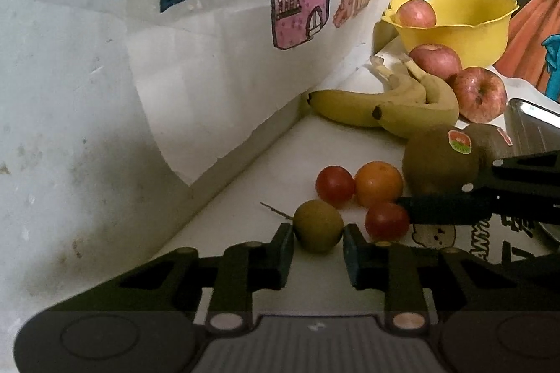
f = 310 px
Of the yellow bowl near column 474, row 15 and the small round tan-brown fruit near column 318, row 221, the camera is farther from the yellow bowl.
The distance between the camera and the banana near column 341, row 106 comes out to 256 millimetres.
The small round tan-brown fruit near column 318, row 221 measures 28 millimetres across.
